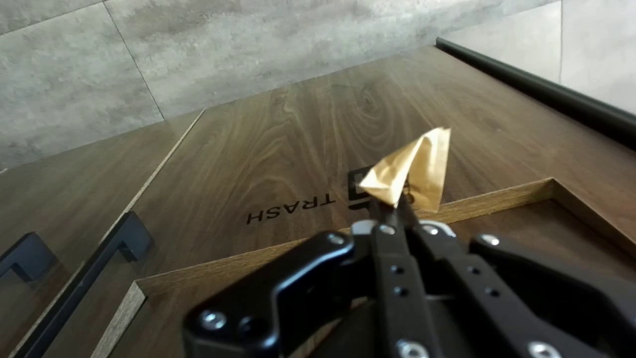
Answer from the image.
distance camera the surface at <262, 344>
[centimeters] 8.8 centimeters
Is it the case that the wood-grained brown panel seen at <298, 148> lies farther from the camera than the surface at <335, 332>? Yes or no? yes
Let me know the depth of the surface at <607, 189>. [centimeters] 24.8 centimeters
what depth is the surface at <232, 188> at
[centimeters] 40.1 centimeters
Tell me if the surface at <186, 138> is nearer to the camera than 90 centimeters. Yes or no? yes
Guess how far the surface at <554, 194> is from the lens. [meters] 0.271 meters
